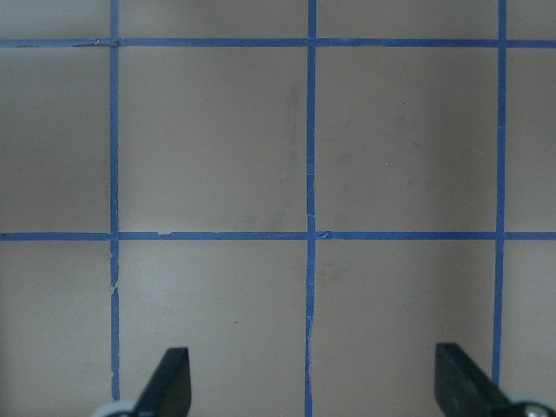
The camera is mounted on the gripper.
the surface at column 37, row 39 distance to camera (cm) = 49
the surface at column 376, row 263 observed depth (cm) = 50
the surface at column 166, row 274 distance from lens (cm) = 50
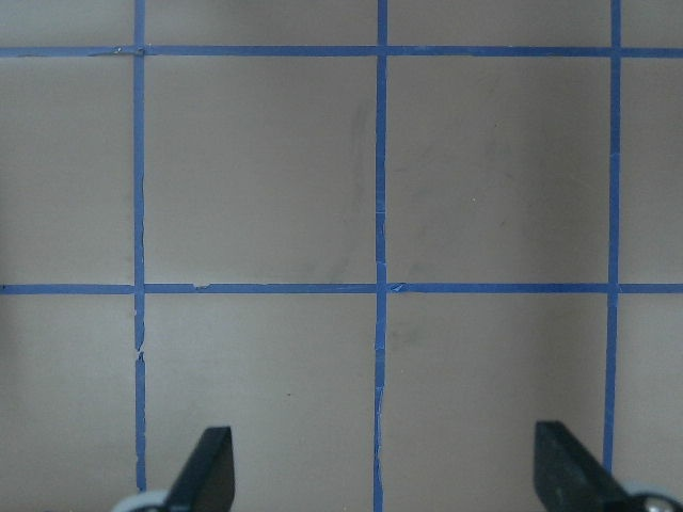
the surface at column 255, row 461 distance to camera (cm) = 51
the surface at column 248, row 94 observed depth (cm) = 49
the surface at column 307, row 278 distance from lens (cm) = 50
